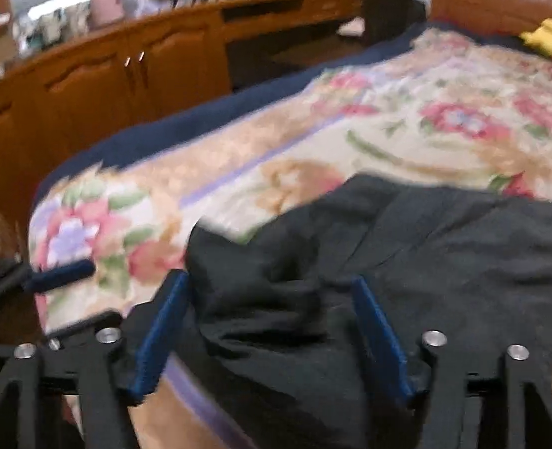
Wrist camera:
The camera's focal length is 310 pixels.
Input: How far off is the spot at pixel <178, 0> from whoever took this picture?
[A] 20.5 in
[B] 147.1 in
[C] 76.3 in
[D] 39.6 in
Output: D
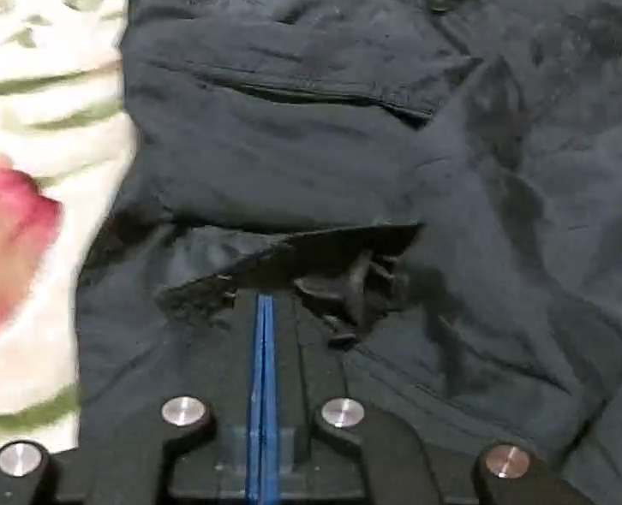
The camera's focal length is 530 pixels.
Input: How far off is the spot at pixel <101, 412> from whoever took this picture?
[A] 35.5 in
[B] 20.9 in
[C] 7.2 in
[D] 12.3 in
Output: C
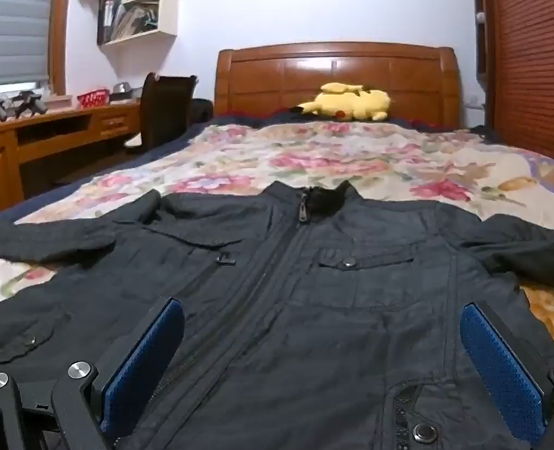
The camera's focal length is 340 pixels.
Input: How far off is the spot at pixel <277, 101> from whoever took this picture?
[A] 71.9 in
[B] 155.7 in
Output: A
